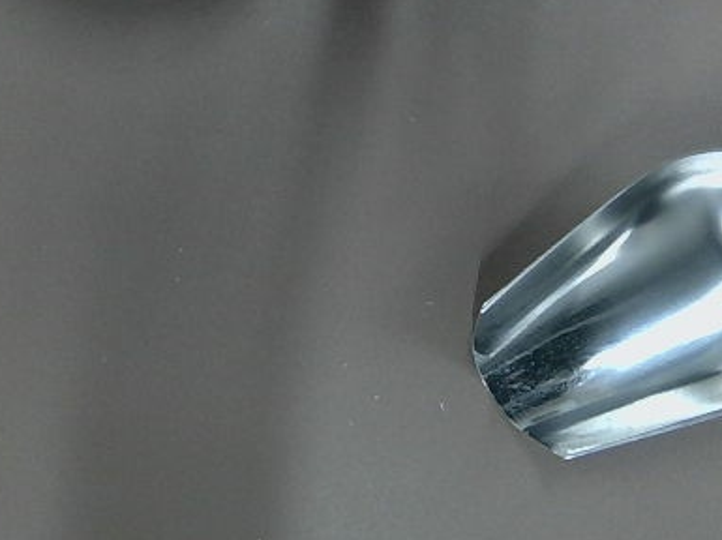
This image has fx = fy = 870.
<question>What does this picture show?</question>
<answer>A shiny metal scoop reaches in from the right over a plain grey-brown surface with a few tiny pale specks and soft shadows.</answer>
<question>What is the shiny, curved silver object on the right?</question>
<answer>It looks like a metal scoop.</answer>
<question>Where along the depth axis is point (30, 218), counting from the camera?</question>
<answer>36.2 cm</answer>
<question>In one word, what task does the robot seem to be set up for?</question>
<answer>Scooping</answer>
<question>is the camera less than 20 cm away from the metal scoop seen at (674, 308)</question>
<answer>no</answer>
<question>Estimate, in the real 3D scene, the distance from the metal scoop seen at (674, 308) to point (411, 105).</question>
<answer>13.4 cm</answer>
